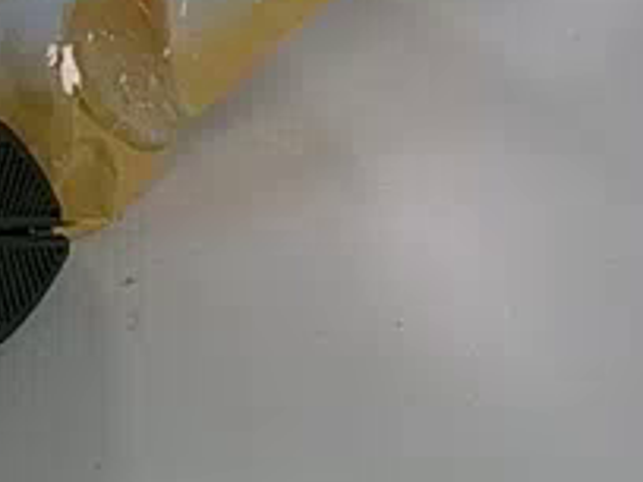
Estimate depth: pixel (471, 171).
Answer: about 10.6 in
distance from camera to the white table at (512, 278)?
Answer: about 9.4 in
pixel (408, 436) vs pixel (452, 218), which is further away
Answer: pixel (452, 218)
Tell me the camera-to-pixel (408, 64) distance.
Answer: about 11.9 in
